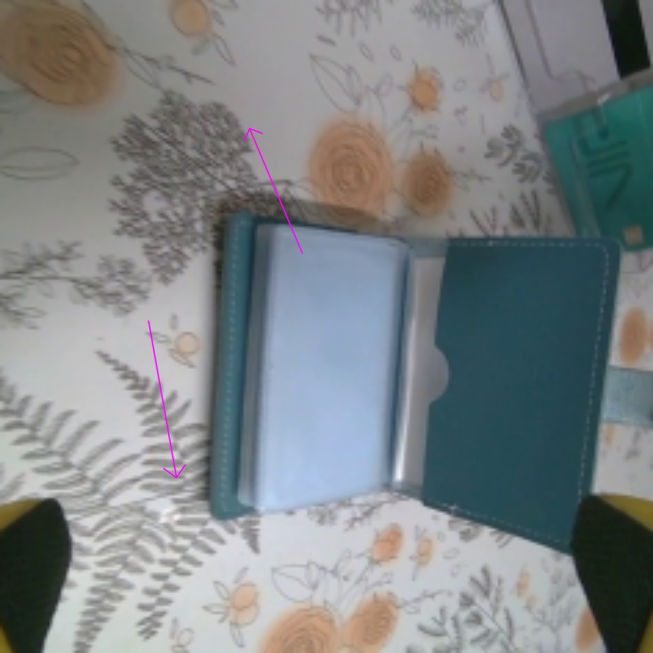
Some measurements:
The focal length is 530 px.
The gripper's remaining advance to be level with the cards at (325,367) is 9 centimetres.
